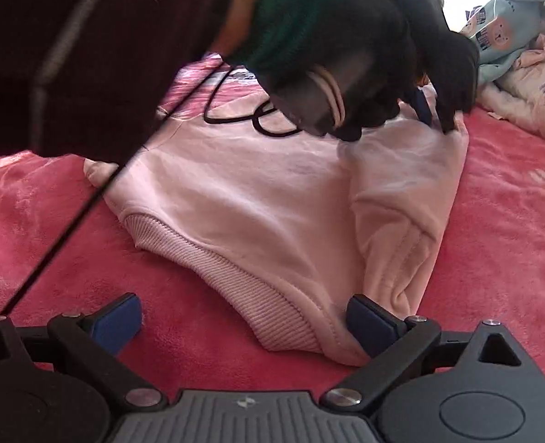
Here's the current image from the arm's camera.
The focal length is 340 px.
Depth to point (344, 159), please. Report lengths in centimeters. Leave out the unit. 24.2
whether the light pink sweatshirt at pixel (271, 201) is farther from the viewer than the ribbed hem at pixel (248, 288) Yes
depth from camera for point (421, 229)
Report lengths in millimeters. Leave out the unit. 161
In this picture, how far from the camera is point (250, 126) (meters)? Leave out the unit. 0.350
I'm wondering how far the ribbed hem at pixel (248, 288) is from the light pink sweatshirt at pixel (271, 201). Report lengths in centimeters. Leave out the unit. 8.1
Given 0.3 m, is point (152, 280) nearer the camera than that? Yes
